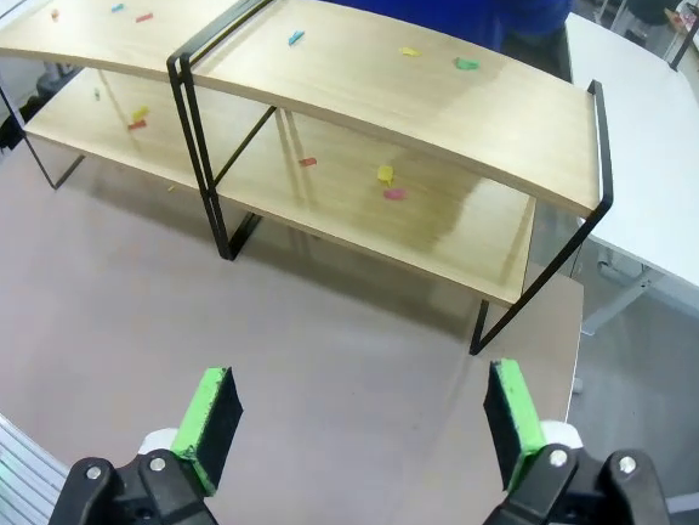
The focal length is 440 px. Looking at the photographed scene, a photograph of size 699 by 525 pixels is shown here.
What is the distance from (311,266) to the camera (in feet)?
2.208

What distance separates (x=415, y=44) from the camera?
431mm

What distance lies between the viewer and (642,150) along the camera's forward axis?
94.9 cm

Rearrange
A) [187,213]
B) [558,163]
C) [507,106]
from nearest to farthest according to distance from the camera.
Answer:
[558,163]
[507,106]
[187,213]

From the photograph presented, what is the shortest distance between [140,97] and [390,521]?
726 mm

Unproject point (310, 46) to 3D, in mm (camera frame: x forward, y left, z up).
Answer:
(409, 40, 219)

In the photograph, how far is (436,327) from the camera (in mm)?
637

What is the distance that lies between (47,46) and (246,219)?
413 millimetres

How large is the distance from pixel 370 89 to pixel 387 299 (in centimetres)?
35.0

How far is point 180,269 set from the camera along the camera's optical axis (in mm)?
650

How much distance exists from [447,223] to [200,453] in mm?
472

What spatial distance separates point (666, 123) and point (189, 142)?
1.328 m

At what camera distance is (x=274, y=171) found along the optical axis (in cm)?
55.3

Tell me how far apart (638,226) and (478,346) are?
0.522 meters

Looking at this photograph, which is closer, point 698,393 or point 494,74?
point 494,74

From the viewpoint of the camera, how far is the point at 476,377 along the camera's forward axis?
1.973ft

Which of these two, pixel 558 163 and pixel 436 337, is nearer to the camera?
pixel 558 163

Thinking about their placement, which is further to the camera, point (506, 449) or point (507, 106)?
point (507, 106)

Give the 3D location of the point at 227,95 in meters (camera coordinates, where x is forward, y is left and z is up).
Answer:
(0.632, 0.189, 0.260)

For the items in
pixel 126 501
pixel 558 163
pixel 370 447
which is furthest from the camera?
pixel 370 447

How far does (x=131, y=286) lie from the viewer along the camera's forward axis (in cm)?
62.7

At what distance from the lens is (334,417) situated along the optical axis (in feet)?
1.836

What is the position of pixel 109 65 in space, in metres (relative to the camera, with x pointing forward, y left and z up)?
(0.395, 0.260, 0.215)
